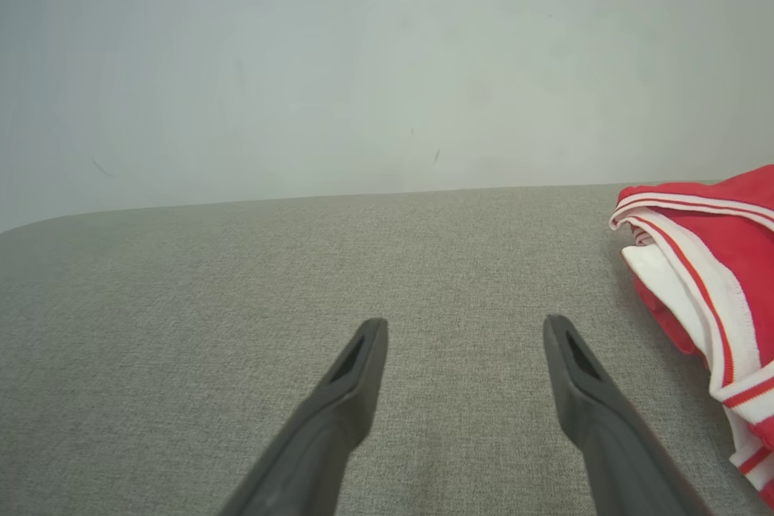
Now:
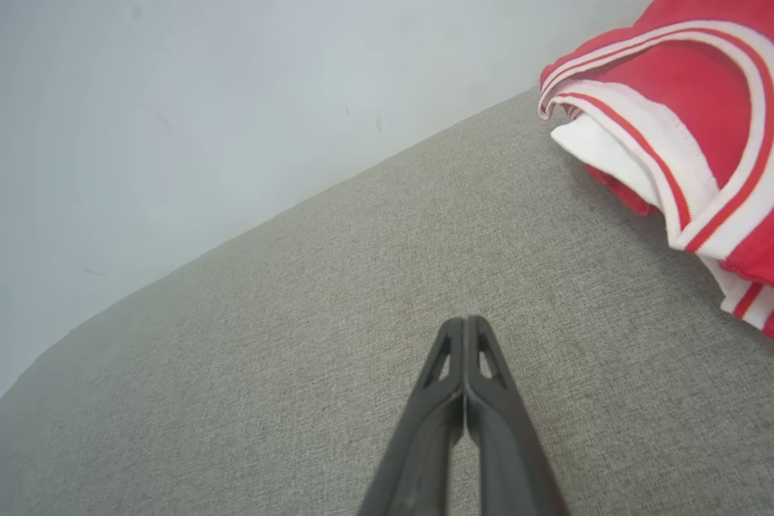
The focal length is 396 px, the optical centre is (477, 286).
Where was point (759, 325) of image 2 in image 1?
[758, 486]
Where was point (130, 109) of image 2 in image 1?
[219, 43]
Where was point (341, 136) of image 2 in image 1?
[400, 150]
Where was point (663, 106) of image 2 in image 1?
[729, 270]
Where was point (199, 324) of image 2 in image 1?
[217, 275]
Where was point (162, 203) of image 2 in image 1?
[204, 136]
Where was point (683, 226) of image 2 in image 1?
[726, 381]
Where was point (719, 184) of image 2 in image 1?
[763, 358]
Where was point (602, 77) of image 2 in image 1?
[678, 219]
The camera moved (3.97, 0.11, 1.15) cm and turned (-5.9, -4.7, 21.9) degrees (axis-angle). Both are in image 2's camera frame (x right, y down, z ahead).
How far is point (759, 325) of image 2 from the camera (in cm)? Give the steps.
In image 1: (758, 486)
Lens distortion: small
Without the rotation = (758, 486) rotated by (5.9, 4.7, -21.9) degrees = (849, 323)
Shift in x = 849 − 759 = 90 px
Pixels from centre = 849 − 477 = 372 px
Depth = (focal length × move right − pixels from centre × move ahead) ÷ shift = (396 × 3.97 − 372 × 1.15) ÷ 90 = (1572.12 − 427.8) ÷ 90 = 1144.32 ÷ 90 = 12.7 cm
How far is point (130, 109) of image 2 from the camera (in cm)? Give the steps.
In image 1: (219, 43)
Lens distortion: too large to triangulate
Depth ≈ 41.1 cm
